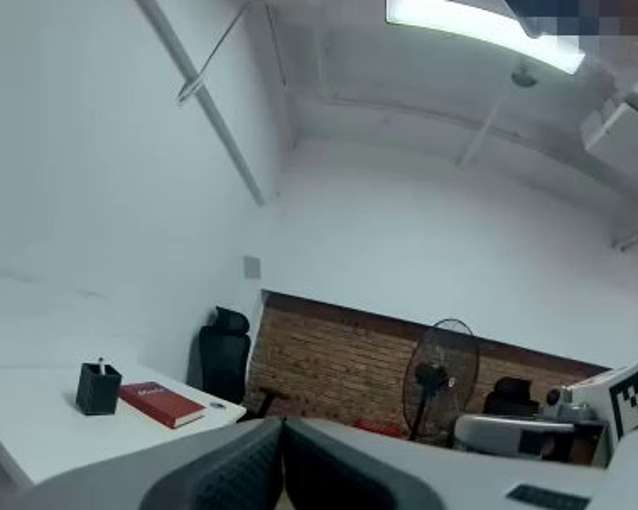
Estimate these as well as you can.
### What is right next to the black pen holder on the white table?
A red book is lying next to the pen holder.

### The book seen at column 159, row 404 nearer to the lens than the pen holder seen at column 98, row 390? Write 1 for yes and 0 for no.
0

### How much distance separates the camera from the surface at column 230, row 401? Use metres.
1.46 metres.

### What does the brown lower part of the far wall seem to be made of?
Brick

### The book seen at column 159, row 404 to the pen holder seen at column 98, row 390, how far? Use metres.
0.19 metres.

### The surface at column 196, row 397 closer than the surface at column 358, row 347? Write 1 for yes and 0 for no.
1

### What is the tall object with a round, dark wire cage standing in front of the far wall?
It is a standing electric fan.

